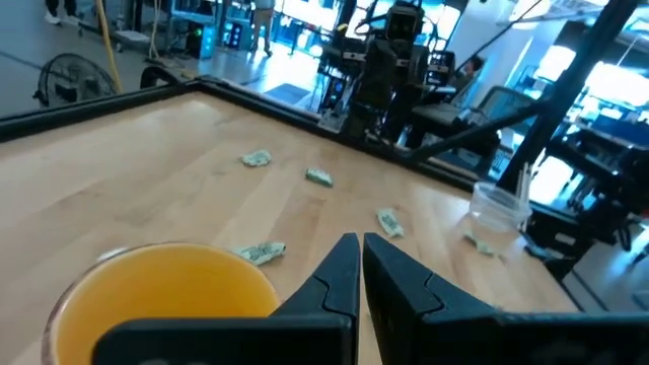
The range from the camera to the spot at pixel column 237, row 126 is 61.9 cm.
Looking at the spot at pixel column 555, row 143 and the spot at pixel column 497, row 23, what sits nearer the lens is the spot at pixel column 555, row 143.
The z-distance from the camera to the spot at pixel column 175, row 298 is 15.7 cm.
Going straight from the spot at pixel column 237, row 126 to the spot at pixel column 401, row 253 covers 57.8 cm.
